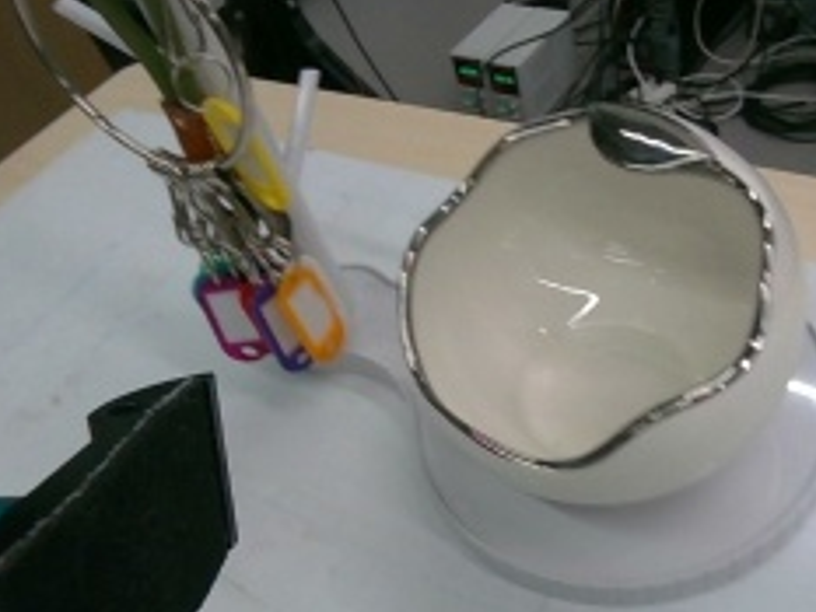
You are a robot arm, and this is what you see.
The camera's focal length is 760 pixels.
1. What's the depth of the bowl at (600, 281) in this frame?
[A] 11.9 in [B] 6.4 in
[A] 11.9 in
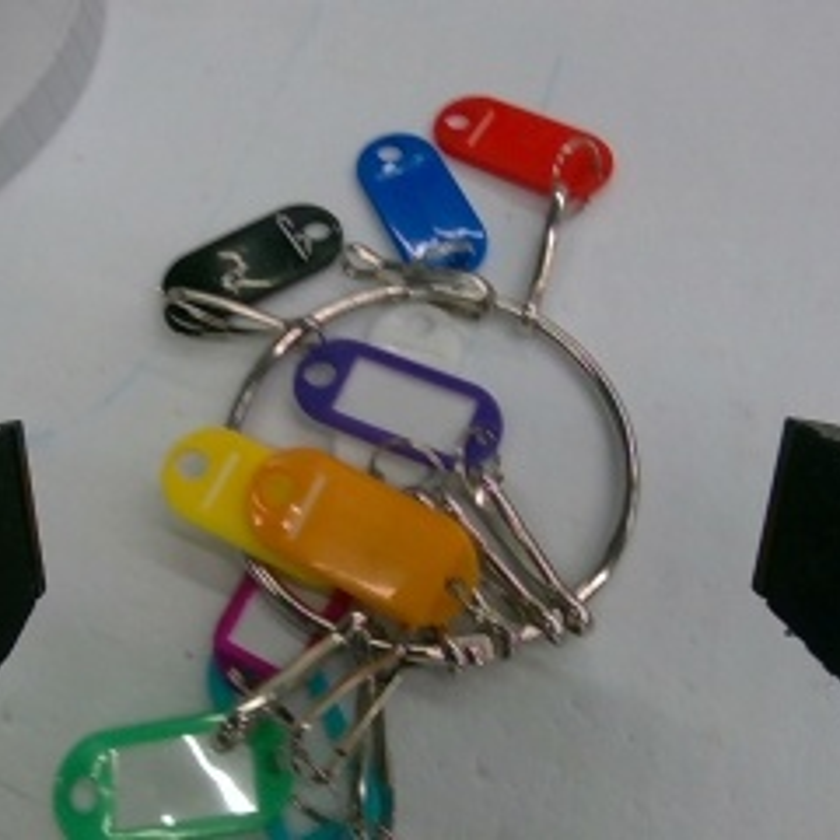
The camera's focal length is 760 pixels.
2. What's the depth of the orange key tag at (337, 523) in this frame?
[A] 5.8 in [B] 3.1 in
[A] 5.8 in
